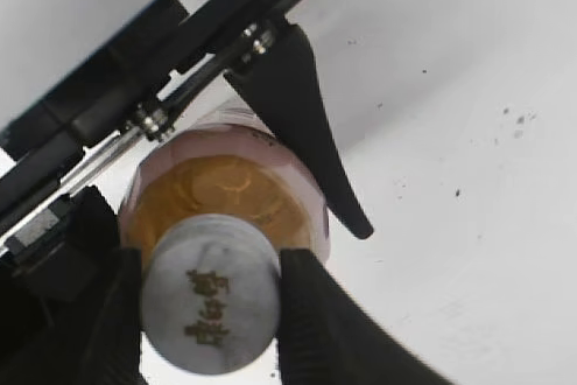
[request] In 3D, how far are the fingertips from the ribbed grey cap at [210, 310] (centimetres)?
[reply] 0.6 cm
